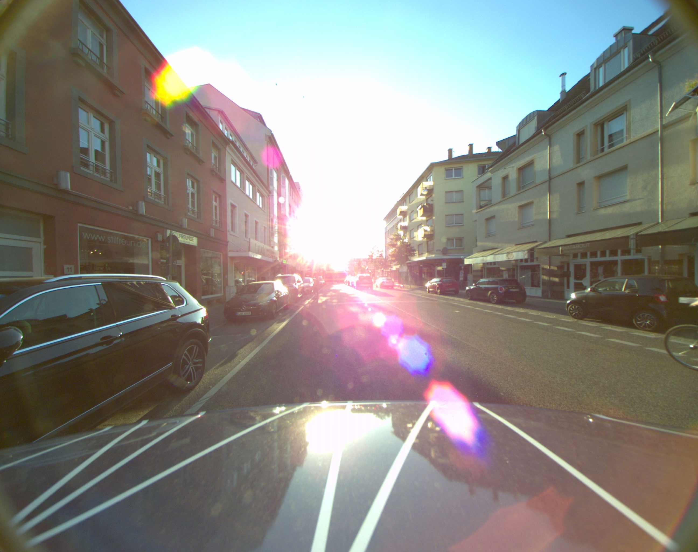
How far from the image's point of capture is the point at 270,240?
2441 centimetres

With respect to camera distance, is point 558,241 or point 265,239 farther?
point 265,239

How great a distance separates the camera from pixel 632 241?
10.6 metres

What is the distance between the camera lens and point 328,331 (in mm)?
7537

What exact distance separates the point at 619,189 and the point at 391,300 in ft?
40.4

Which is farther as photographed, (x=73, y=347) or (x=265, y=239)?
(x=265, y=239)

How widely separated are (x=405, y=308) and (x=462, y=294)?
38.6 feet

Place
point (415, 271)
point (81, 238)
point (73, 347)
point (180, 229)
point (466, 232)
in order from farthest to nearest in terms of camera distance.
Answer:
point (415, 271) > point (466, 232) > point (180, 229) > point (81, 238) > point (73, 347)

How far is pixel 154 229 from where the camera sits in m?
9.08

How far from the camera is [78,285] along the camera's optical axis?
21.5 ft

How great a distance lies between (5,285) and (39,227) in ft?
4.73

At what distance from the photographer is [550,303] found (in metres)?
13.6

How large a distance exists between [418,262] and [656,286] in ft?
105

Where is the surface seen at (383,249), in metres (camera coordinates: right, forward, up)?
(7.49, 55.92, 6.73)

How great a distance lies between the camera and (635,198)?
10809mm

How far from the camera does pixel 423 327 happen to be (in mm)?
7586

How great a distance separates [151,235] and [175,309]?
7393mm

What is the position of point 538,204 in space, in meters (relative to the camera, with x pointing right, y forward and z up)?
(12.30, 15.98, 4.79)

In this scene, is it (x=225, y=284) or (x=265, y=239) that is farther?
(x=265, y=239)

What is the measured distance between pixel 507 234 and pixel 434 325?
1540 centimetres

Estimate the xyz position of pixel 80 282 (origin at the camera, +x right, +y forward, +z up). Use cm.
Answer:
(-754, 685, -11)

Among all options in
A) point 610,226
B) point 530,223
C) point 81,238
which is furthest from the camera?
point 530,223

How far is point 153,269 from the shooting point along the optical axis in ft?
29.6
